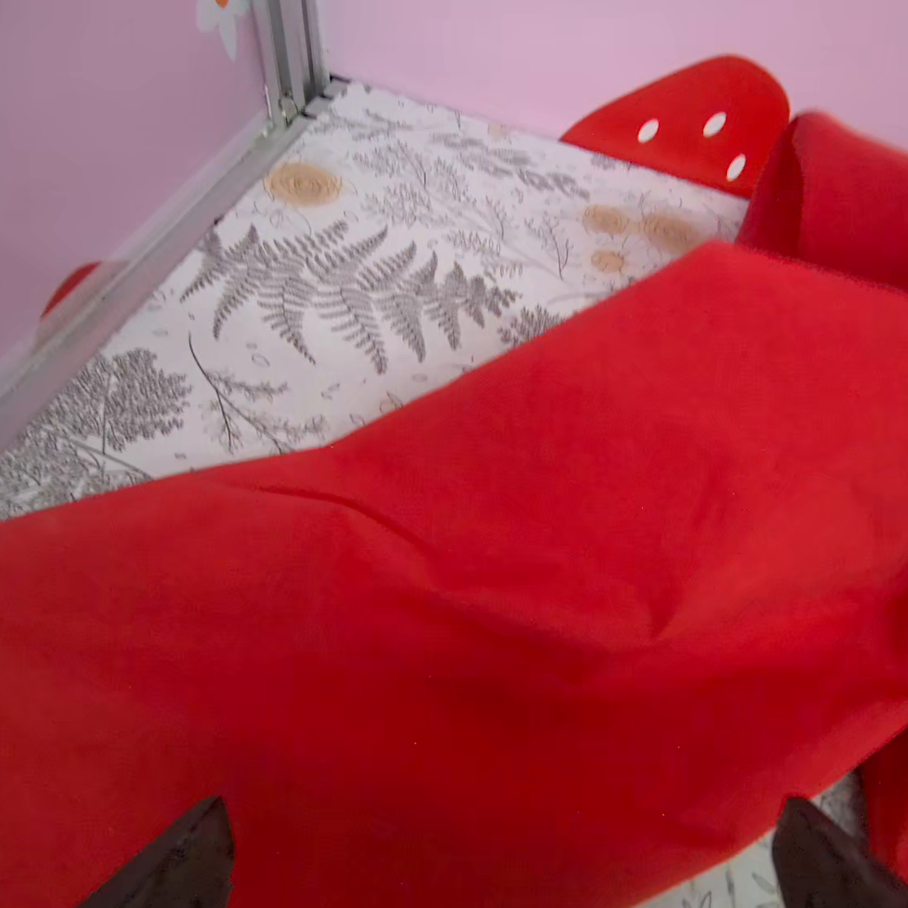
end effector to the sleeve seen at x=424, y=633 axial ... 7 cm
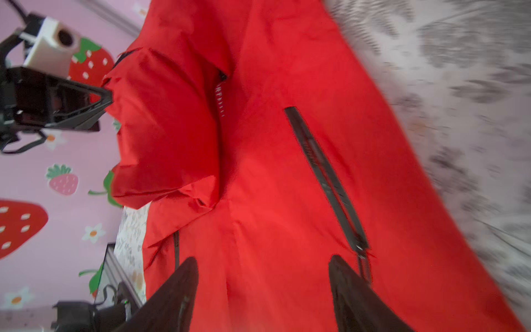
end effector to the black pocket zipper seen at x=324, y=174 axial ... 11 cm
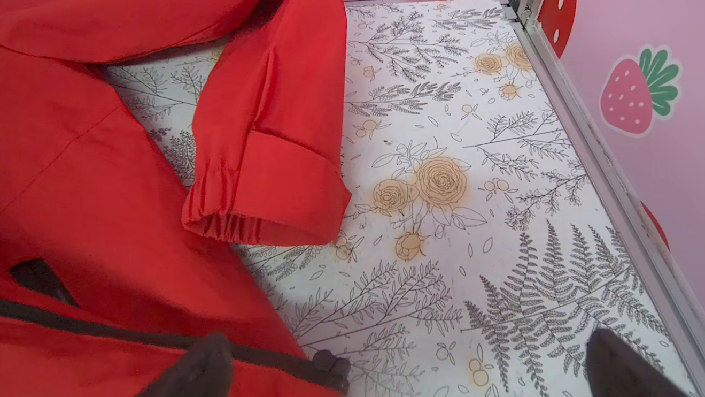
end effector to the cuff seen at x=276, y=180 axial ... 12 cm
